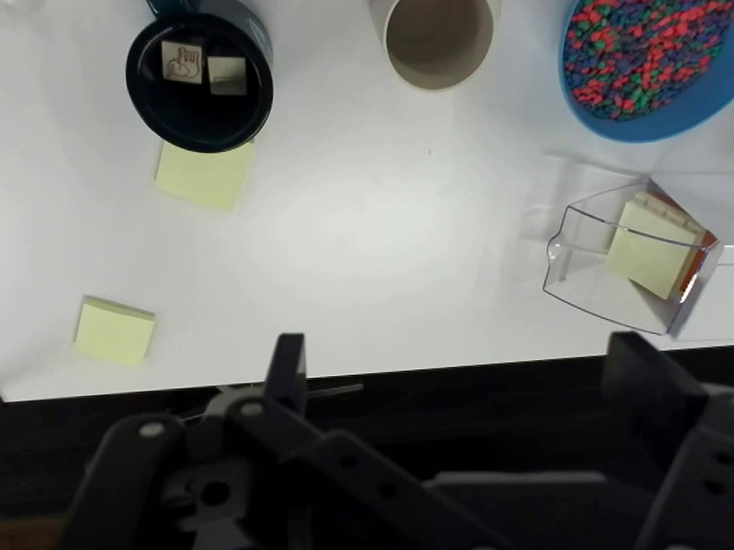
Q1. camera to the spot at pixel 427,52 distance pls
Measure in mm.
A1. The spot at pixel 427,52 appears at a camera distance of 461 mm.

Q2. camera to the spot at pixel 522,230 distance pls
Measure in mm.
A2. The spot at pixel 522,230 appears at a camera distance of 617 mm.

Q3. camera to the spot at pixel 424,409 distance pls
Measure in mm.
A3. The spot at pixel 424,409 appears at a camera distance of 1814 mm.

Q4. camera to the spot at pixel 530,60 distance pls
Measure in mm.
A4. The spot at pixel 530,60 appears at a camera distance of 505 mm.

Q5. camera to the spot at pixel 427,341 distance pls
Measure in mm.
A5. The spot at pixel 427,341 appears at a camera distance of 706 mm.

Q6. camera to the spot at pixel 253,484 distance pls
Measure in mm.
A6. The spot at pixel 253,484 appears at a camera distance of 101 mm.

